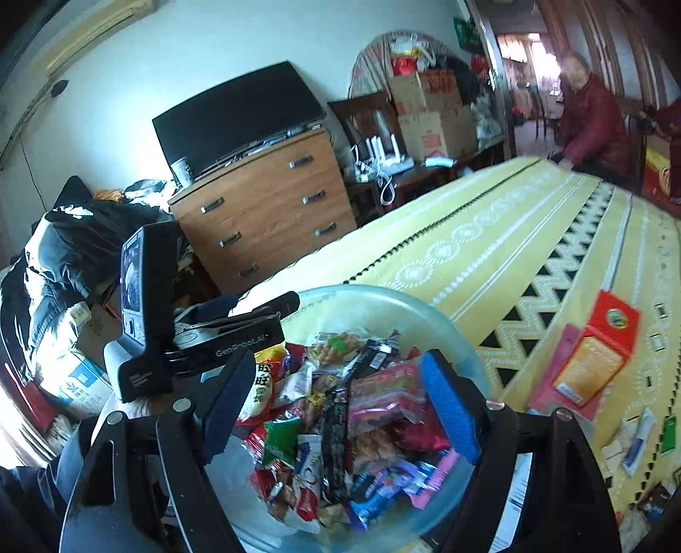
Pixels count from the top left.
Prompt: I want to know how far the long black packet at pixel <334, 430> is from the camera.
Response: 217 mm

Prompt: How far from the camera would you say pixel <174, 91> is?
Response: 918 mm

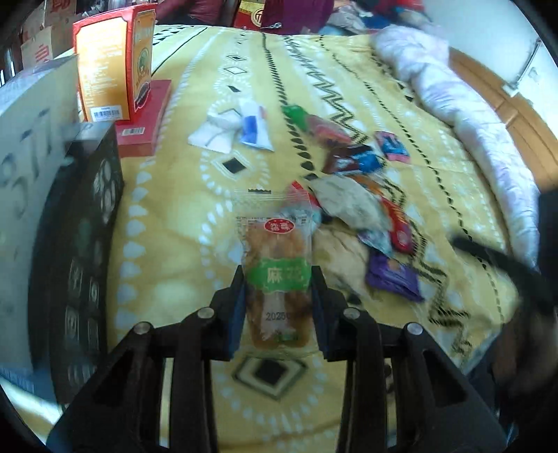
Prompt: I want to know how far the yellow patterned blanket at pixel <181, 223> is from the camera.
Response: 166 mm

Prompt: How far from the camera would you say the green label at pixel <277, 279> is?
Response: 102 mm

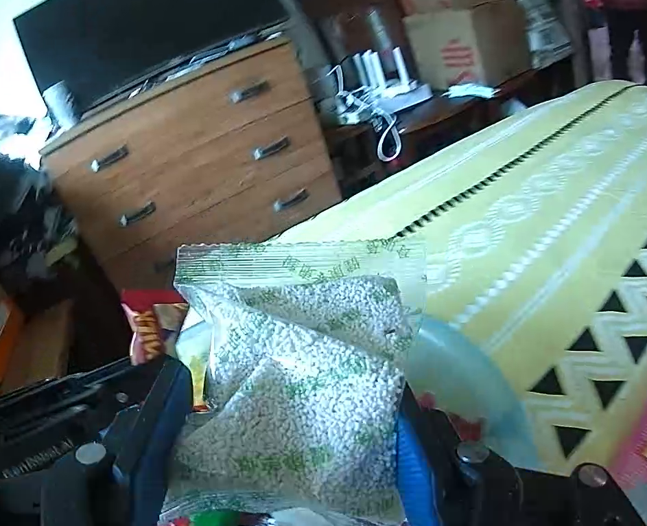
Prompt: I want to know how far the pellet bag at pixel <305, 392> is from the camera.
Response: 93 mm

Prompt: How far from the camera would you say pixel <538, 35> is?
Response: 1495 mm

